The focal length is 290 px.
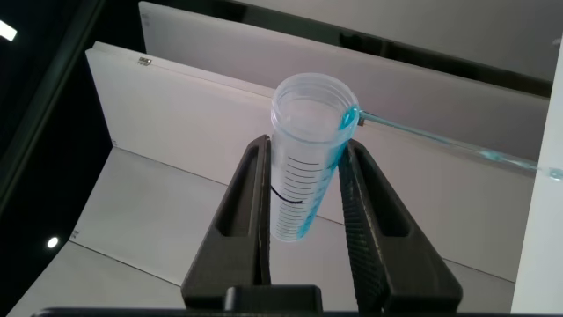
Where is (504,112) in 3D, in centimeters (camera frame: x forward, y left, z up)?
(90.3, -73.2, 14.5)

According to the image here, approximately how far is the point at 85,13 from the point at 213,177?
81.22 inches

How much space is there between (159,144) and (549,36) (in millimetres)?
1689

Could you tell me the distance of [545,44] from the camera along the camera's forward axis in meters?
1.21

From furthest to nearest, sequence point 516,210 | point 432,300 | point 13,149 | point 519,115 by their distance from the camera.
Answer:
point 13,149, point 519,115, point 516,210, point 432,300

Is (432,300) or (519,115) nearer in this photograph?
(432,300)

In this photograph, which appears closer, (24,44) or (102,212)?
(102,212)

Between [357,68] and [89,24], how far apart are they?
2.28 m

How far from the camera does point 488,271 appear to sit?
949mm

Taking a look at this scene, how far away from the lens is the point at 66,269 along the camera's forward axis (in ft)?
3.52

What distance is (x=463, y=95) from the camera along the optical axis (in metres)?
0.92

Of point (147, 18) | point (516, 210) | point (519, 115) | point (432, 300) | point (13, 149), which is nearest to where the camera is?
point (432, 300)

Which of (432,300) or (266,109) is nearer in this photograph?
(432,300)

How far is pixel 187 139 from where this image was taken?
3.385 ft

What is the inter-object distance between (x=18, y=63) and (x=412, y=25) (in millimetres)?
2816

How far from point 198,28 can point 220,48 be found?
10.7 cm

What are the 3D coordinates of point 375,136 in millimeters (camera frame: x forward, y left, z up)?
(798, -278, 60)

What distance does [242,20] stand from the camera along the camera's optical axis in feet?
4.79

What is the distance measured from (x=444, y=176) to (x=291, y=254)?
1.828ft

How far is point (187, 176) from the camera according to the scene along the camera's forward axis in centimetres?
113.4

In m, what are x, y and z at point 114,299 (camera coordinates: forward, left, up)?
(1.023, 0.587, -0.517)

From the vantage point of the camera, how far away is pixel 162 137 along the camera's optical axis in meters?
1.07

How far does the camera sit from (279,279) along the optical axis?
999 millimetres
